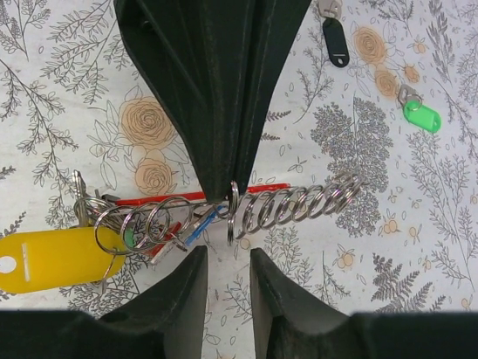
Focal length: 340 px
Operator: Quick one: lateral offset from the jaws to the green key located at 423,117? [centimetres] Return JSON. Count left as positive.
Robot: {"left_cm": -19.1}
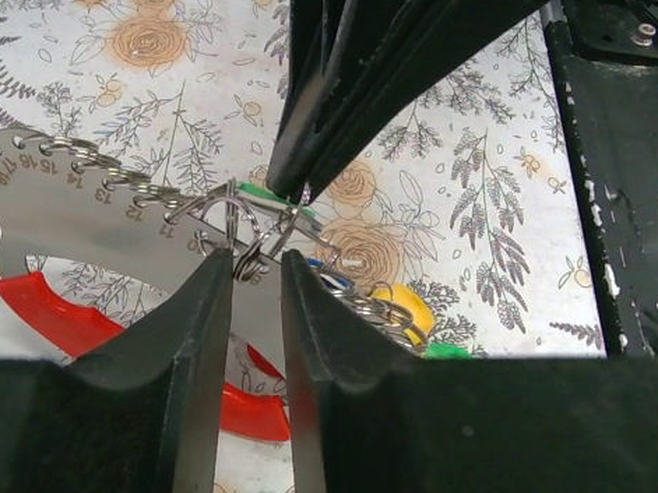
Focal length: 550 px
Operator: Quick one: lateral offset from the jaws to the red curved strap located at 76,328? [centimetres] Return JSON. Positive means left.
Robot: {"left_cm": 6.3}
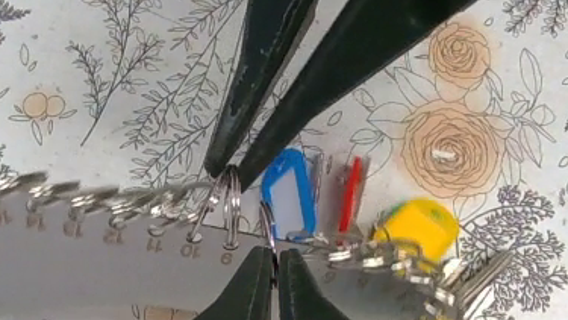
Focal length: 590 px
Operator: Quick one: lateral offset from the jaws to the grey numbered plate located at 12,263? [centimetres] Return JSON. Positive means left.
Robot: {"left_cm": 7.8}
